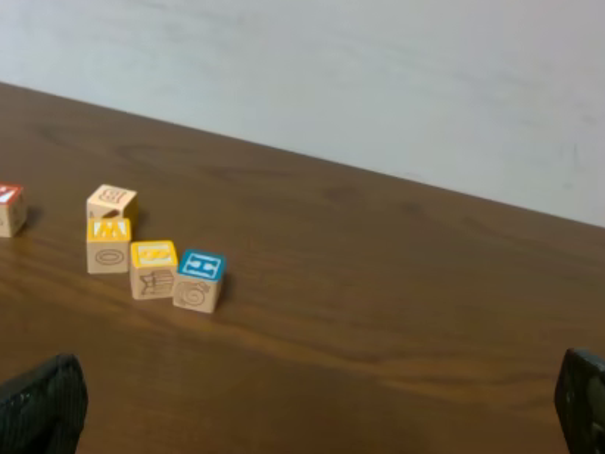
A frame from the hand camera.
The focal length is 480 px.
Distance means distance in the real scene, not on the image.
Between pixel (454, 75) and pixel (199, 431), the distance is 45 cm.
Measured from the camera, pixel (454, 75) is 53 cm away.
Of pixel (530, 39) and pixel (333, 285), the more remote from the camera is pixel (530, 39).
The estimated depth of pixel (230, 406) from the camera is 28 cm.
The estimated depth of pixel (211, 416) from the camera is 27 cm.
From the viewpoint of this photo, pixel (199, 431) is 26 cm away.
